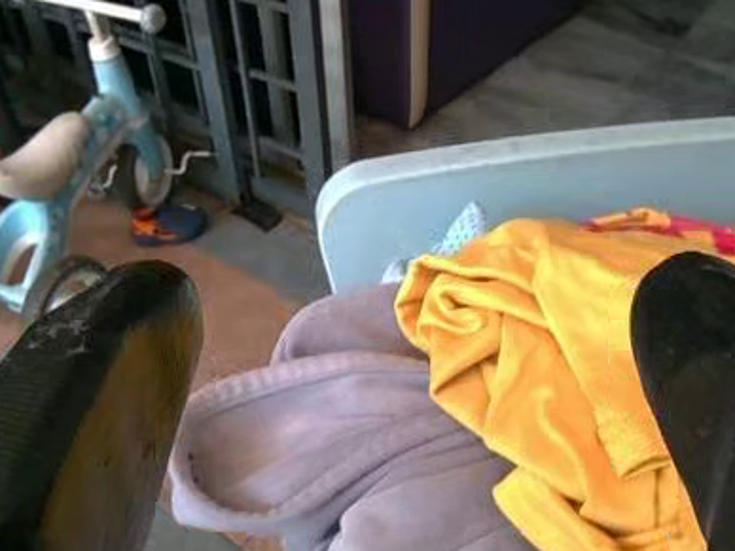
Q1. i need the depth for the surface at (167,167)
A1. 115.4 cm

Q2. Please tell me the depth of the lilac hoodie near (332,525) as seen from the camera.
A2. 25.4 cm

Q3. Check whether the distance from the camera to the surface at (423,63) exceeds 300 cm.
A3. No

Q4. distance between the surface at (167,167) and the lilac hoodie near (332,525)?
A4. 97.7 cm

Q5. Depth of the surface at (328,135) from the viewer?
A5. 108.5 cm

Q6. Estimate the distance from the camera to the surface at (167,389).
A6. 8.9 cm

Q7. The surface at (436,247) — depth?
A7. 39.4 cm

Q8. Quick one: depth of the surface at (220,222)?
A8. 115.4 cm

